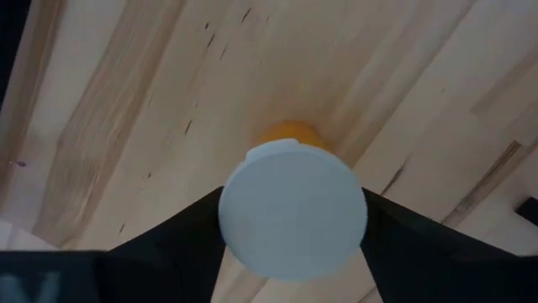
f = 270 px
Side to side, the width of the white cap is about 43 mm.
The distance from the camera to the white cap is 79 mm.
